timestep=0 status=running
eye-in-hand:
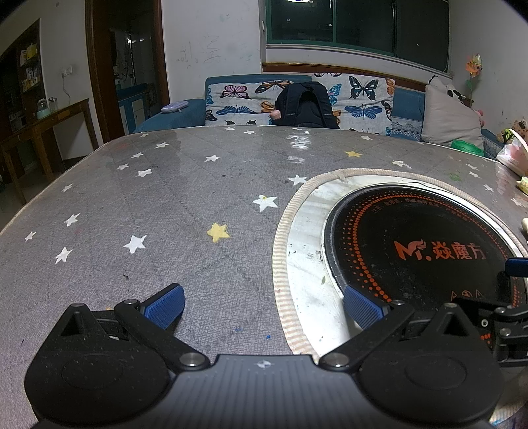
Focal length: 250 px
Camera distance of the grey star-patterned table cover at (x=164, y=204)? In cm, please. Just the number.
23.9
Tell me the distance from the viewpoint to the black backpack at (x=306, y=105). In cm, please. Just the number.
119.9
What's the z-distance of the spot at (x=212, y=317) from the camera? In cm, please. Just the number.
13.9
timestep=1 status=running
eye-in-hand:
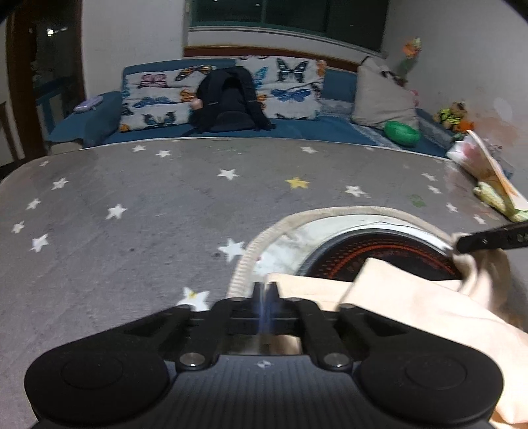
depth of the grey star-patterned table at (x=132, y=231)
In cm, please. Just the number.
20.3
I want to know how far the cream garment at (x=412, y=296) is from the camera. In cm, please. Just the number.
15.4
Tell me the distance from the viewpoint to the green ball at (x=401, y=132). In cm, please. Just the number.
128.7
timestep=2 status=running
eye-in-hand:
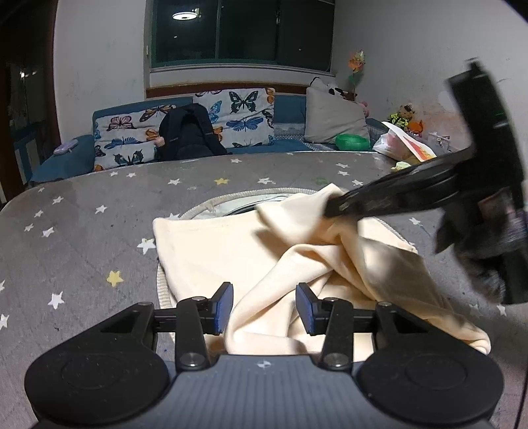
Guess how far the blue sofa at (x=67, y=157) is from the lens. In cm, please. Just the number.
93.3
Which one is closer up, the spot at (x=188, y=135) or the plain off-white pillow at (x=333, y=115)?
spot at (x=188, y=135)
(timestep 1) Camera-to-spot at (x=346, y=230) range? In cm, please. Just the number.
23.6
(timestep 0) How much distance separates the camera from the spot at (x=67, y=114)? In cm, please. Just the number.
144.3
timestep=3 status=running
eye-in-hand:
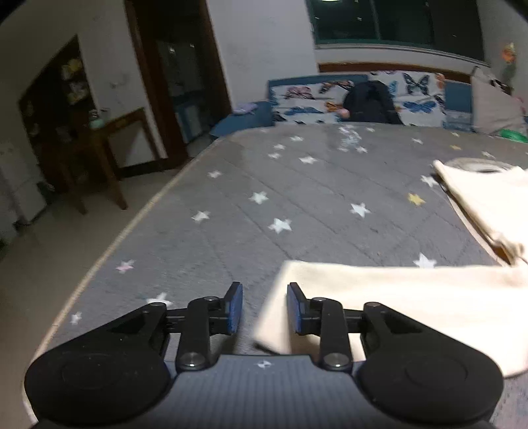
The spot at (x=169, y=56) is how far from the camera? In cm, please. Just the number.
281.1
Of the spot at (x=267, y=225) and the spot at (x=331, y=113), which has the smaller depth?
spot at (x=267, y=225)
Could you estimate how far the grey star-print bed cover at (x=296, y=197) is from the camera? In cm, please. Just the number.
29.5
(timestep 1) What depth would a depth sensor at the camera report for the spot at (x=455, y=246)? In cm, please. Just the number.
21.9
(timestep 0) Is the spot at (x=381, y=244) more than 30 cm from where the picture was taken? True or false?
False
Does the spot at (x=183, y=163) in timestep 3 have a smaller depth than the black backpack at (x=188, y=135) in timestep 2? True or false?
False
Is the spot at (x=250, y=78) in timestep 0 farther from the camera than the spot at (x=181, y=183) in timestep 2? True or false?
True
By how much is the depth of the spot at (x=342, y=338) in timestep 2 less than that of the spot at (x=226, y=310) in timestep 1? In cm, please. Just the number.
2.6
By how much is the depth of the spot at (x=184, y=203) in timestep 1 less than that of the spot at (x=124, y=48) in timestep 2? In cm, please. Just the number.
95.4
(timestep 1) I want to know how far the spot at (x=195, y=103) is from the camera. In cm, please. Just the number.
108.8
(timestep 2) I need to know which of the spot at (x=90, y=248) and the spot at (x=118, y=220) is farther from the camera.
spot at (x=118, y=220)
